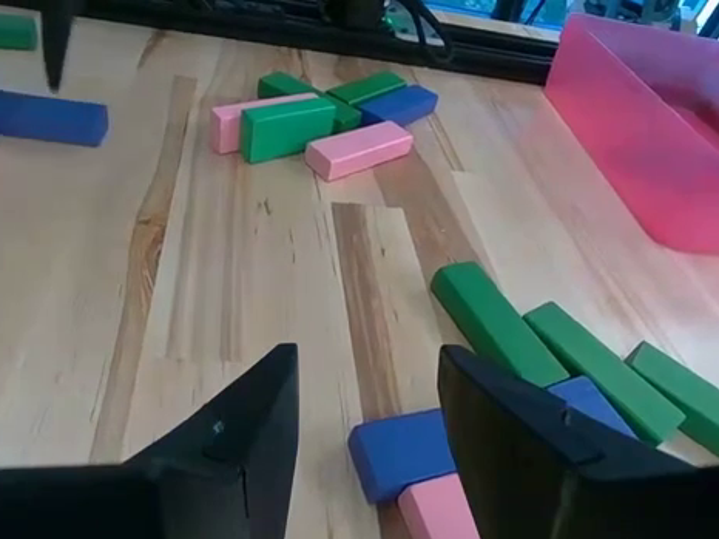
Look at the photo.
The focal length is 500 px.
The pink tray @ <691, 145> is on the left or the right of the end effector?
right
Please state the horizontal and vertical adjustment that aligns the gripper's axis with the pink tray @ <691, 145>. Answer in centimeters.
right: 20.2 centimetres, up: 2.5 centimetres
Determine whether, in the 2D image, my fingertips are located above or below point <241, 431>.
above
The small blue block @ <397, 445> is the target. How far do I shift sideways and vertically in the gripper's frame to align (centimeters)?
right: 1.1 centimetres, down: 6.1 centimetres
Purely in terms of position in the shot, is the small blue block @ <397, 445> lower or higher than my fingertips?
lower
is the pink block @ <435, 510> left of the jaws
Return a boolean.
false
